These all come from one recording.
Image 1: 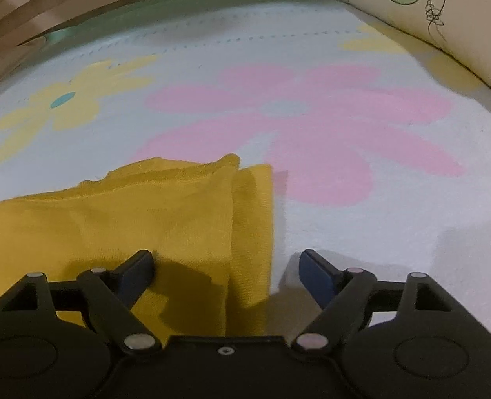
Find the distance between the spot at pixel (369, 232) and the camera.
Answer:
157 mm
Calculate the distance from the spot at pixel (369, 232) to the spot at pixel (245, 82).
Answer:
202 mm
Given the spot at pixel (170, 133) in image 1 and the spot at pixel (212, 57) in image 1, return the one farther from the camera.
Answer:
the spot at pixel (212, 57) in image 1
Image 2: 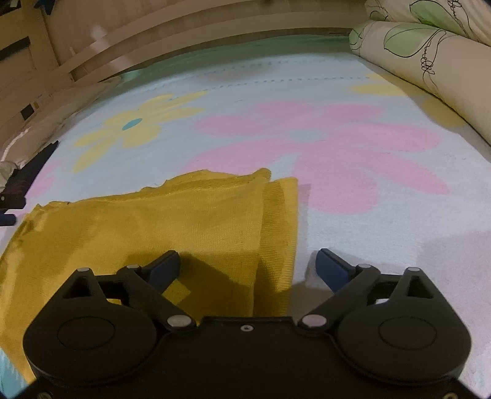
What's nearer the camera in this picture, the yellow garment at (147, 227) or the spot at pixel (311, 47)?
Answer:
the yellow garment at (147, 227)
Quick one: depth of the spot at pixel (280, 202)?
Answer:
154 mm
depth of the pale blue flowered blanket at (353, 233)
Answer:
146 mm
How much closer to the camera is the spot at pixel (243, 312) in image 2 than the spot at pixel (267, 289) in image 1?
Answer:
20 mm
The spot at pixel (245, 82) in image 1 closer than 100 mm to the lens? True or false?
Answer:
false
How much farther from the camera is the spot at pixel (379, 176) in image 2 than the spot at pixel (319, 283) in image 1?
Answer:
64 mm
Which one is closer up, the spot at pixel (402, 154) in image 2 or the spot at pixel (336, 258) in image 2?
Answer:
the spot at pixel (336, 258) in image 2
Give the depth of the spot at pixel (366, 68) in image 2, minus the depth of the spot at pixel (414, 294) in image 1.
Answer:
279 mm
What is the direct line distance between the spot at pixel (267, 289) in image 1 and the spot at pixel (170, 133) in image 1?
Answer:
173 mm
